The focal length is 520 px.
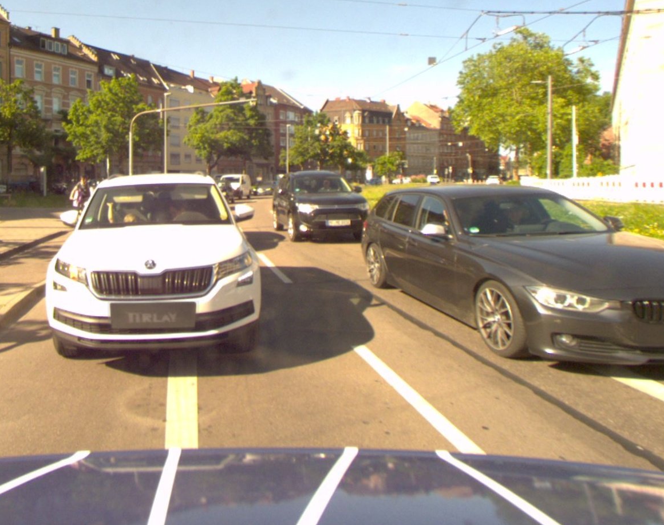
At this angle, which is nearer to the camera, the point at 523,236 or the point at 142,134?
the point at 523,236

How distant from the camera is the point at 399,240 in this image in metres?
6.92

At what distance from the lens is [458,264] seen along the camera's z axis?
558cm

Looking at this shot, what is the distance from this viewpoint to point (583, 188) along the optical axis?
1201 inches

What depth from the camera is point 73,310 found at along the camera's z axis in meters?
3.67

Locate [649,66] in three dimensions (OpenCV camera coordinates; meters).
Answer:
(17.53, -11.71, 35.86)

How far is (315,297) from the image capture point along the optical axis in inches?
297

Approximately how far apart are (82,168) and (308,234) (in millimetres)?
55006

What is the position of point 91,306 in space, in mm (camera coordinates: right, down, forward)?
(-1803, 367, 3689)

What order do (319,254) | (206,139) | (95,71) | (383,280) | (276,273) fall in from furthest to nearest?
(95,71), (206,139), (319,254), (276,273), (383,280)

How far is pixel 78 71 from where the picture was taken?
5503 cm

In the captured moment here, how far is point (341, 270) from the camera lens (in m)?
9.74

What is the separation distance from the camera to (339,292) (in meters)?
8.06

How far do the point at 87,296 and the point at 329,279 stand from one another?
5529mm

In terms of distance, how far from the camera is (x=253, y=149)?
57.4m

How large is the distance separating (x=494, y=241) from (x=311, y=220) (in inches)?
216

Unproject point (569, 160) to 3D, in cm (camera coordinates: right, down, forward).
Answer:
(1727, -823, 4689)

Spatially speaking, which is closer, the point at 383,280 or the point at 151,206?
the point at 151,206

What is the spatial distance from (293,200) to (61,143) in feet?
174

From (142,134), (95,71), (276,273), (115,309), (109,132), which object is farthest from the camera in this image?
(95,71)

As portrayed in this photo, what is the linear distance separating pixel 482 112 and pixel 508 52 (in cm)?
714

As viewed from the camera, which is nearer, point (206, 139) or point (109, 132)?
point (109, 132)

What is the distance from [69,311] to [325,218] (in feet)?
28.1
